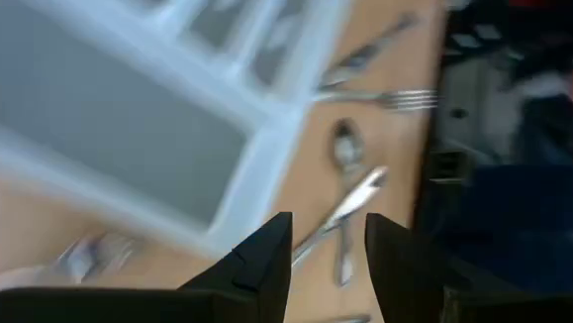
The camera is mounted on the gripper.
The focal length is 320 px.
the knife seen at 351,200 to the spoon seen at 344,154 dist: 5cm
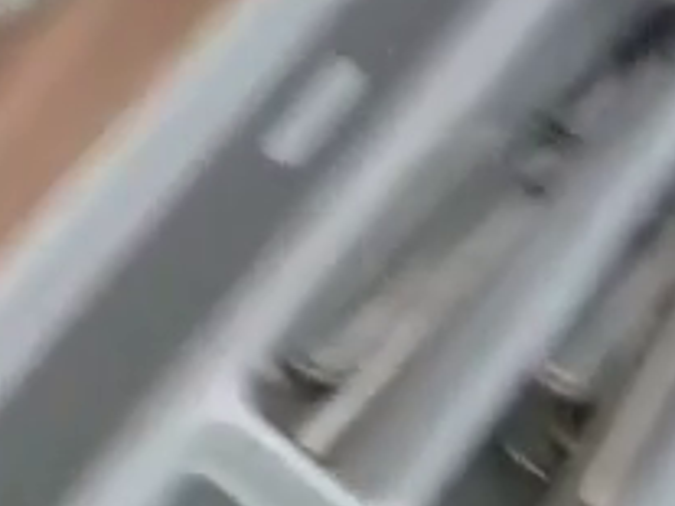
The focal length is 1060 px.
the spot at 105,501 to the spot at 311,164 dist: 13cm
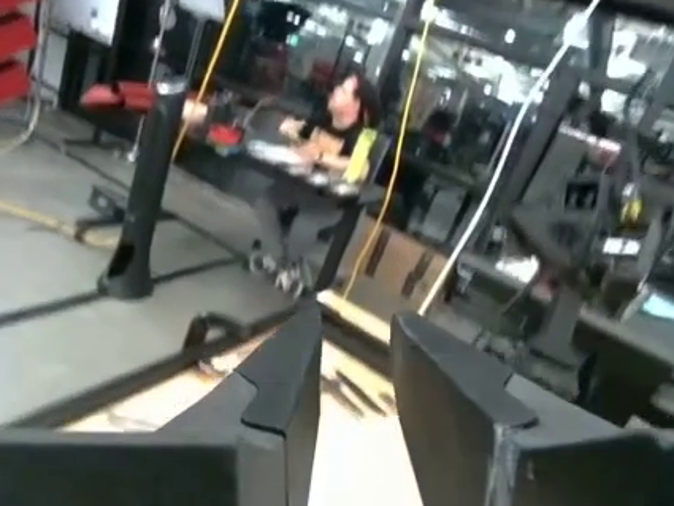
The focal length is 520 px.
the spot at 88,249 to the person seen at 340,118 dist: 161cm
